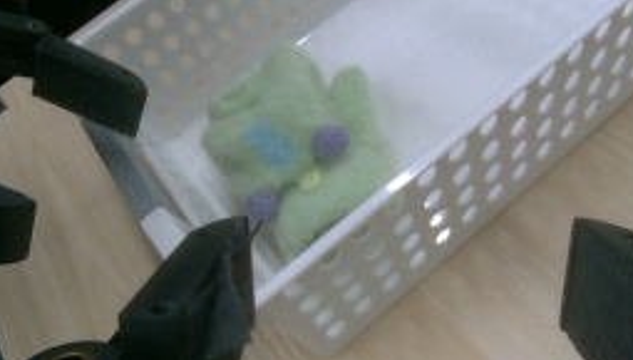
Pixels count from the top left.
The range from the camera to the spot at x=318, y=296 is 19.5 cm.
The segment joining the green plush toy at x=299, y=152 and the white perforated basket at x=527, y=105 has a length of 10.1 cm.
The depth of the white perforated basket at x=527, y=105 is 19.5 cm.
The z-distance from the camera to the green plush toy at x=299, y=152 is 24.7 cm.
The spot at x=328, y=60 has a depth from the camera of 34.6 cm.
